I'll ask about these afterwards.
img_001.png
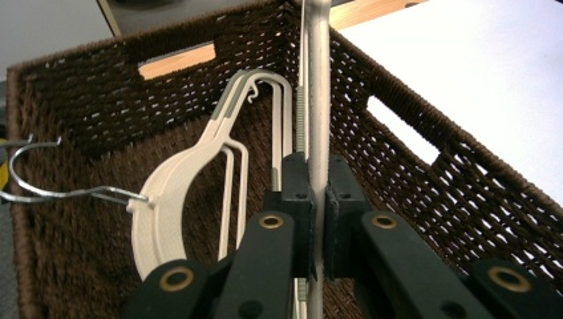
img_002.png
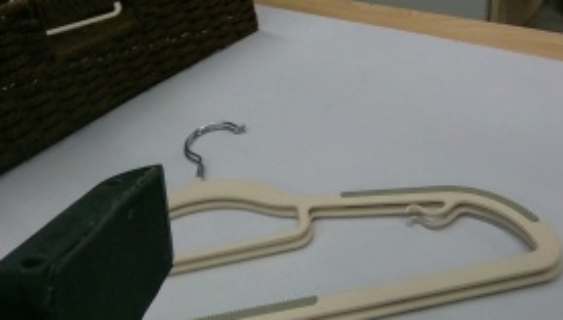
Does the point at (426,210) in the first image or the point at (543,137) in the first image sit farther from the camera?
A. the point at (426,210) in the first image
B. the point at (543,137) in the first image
B
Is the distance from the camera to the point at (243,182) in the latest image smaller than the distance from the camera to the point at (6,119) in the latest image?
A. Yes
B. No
A
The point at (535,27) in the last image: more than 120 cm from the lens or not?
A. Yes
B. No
A
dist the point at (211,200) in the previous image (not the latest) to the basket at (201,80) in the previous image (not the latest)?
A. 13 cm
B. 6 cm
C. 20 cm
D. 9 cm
A
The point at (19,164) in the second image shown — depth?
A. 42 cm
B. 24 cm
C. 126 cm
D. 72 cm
A
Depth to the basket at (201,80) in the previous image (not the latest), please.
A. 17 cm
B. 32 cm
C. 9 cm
B
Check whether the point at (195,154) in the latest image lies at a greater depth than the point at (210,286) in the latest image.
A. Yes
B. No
A
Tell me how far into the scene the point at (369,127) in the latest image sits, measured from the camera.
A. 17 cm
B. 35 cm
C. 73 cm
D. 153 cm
B
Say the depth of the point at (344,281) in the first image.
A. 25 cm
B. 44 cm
A
